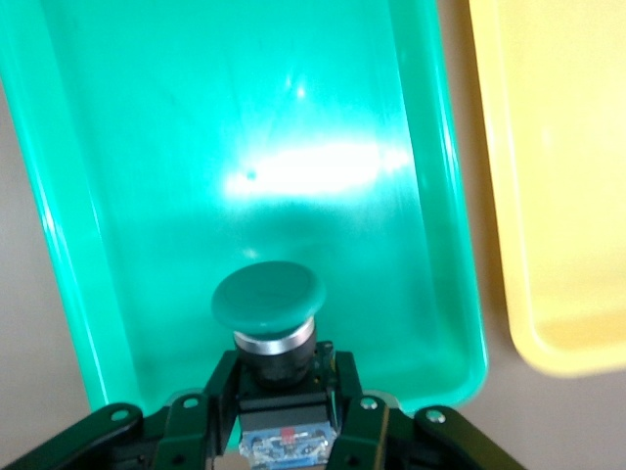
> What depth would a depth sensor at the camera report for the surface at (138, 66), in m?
0.240 metres.
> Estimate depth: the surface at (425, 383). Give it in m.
0.250 metres.
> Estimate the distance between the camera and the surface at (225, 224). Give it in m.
0.251 metres.
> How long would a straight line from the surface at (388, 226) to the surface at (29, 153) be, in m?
0.220 metres.
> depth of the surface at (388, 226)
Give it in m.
0.252 metres.
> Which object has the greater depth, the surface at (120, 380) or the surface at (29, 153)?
The surface at (120, 380).
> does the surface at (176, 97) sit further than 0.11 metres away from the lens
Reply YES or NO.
YES.
